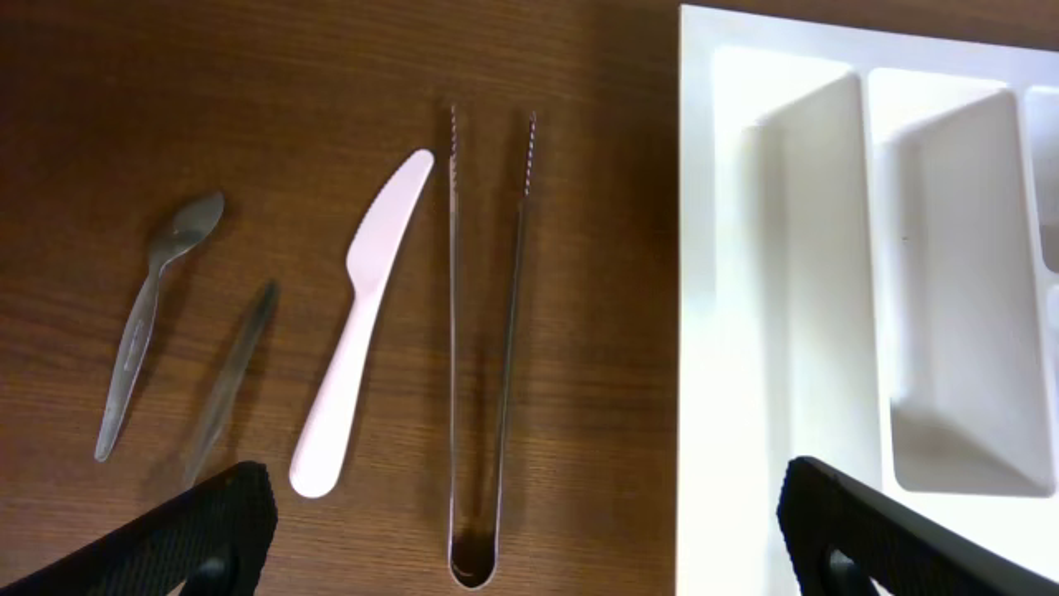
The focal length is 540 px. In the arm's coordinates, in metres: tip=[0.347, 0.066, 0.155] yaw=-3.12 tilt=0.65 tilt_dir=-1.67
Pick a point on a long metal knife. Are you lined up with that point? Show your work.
Long metal knife: pixel (229, 379)
Going straight down, the gripper lands at: (495, 434)
Error right in the image ≈ -0.124 m
Error up in the image ≈ 0.024 m
Image right, in the arm's axes = (cos(yaw), sin(yaw)) = (cos(-3.12), sin(-3.12)) = (-1.000, -0.022)
Image up, in the arm's axes = (-sin(yaw), cos(yaw)) = (0.022, -1.000)
Move = error right · image right + error up · image up = -0.124 · (-1.000, -0.022) + 0.024 · (0.022, -1.000) = (0.125, -0.021) m
Target = tip + move = (0.347, 0.066) + (0.125, -0.021) = (0.472, 0.045) m
Length of the move = √(0.125² + (-0.021)²) = 0.127 m
Lined up (within 0.02 m)? 0.127 ≥ 0.02, so no
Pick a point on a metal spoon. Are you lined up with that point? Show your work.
Metal spoon: pixel (189, 229)
Going straight down, the gripper lands at: (495, 434)
Error right in the image ≈ -0.149 m
Error up in the image ≈ 0.094 m
Image right, in the arm's axes = (cos(yaw), sin(yaw)) = (cos(-3.12), sin(-3.12)) = (-1.000, -0.022)
Image up, in the arm's axes = (-sin(yaw), cos(yaw)) = (0.022, -1.000)
Move = error right · image right + error up · image up = -0.149 · (-1.000, -0.022) + 0.094 · (0.022, -1.000) = (0.151, -0.091) m
Target = tip + move = (0.347, 0.066) + (0.151, -0.091) = (0.498, -0.025) m
Length of the move = √(0.151² + (-0.091)²) = 0.176 m
Lined up (within 0.02 m)? 0.176 ≥ 0.02, so no
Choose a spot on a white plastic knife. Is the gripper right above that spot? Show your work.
White plastic knife: pixel (376, 240)
Going straight down, the gripper lands at: (495, 434)
Error right in the image ≈ -0.061 m
Error up in the image ≈ 0.091 m
Image right, in the arm's axes = (cos(yaw), sin(yaw)) = (cos(-3.12), sin(-3.12)) = (-1.000, -0.022)
Image up, in the arm's axes = (-sin(yaw), cos(yaw)) = (0.022, -1.000)
Move = error right · image right + error up · image up = -0.061 · (-1.000, -0.022) + 0.091 · (0.022, -1.000) = (0.063, -0.090) m
Target = tip + move = (0.347, 0.066) + (0.063, -0.090) = (0.410, -0.024) m
Length of the move = √(0.063² + (-0.090)²) = 0.110 m
Lined up (within 0.02 m)? 0.110 ≥ 0.02, so no
